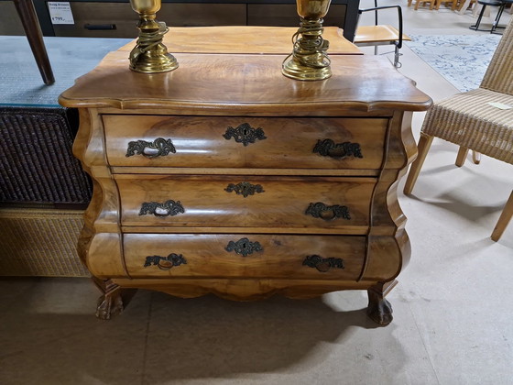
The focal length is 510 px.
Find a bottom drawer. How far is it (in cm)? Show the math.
Location: (245, 256)
Edges: (125, 254), (364, 256)
Size in the image = √((364 − 125)² + (256 − 254)²) = 239 px
True size ≈ 70.5 cm
Depth = focal length × true size / size in the image = 510 × 70.5 / 239 = 150.4 cm
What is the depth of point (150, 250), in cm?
150.2
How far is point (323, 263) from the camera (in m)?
1.51
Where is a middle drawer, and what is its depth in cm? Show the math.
Location: (245, 202)
Edges: (122, 200), (369, 203)
Size in the image = √((369 − 122)² + (203 − 200)²) = 247 px
True size ≈ 70.1 cm
Depth = focal length × true size / size in the image = 510 × 70.1 / 247 = 144.7 cm
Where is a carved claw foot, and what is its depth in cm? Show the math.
Location: (109, 301)
Edges: (108, 319), (110, 280)
Size in the image = √((110 − 108)² + (319 − 280)²) = 39 px
True size ≈ 12.8 cm
Depth = focal length × true size / size in the image = 510 × 12.8 / 39 = 167.4 cm
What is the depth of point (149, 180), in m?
1.41
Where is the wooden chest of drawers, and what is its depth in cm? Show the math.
Location: (244, 178)
Edges: (84, 167), (398, 178)
Size in the image = √((398 − 84)² + (178 − 167)²) = 314 px
True size ≈ 87.2 cm
Depth = focal length × true size / size in the image = 510 × 87.2 / 314 = 141.6 cm
